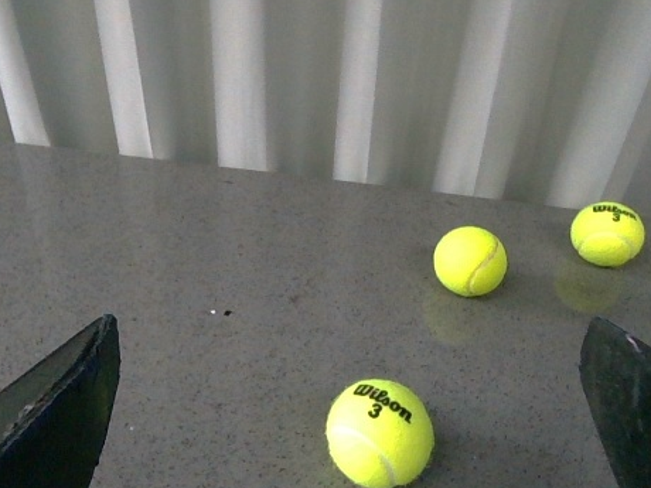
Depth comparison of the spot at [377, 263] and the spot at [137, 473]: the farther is the spot at [377, 263].
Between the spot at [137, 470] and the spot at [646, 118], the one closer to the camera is the spot at [137, 470].
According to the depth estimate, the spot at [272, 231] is 63.1 cm from the camera.
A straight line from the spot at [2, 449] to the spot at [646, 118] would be 72.2 cm long.
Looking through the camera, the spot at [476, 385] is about 45.8 cm away.
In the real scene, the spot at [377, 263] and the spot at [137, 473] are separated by 31.2 cm, point to point.
